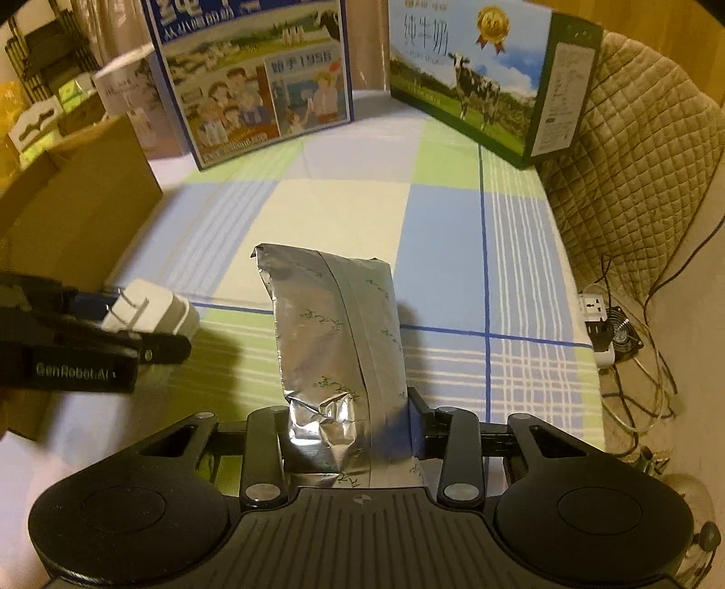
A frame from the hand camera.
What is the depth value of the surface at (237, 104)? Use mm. 337 mm
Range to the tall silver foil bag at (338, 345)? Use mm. 124 mm
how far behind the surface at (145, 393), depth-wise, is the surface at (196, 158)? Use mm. 146 mm
